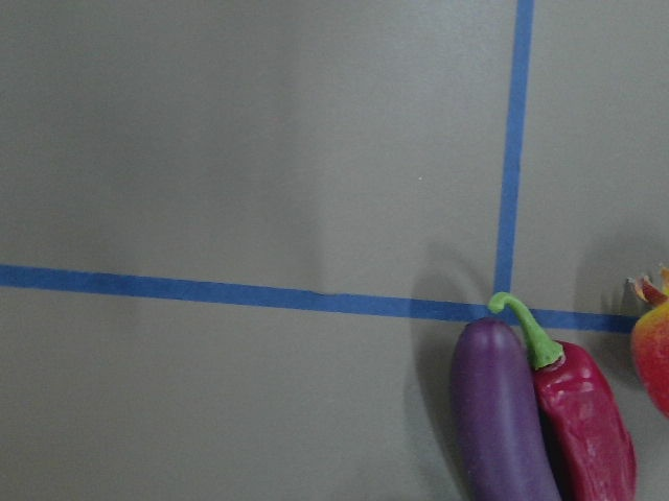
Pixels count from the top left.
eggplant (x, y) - 502,416
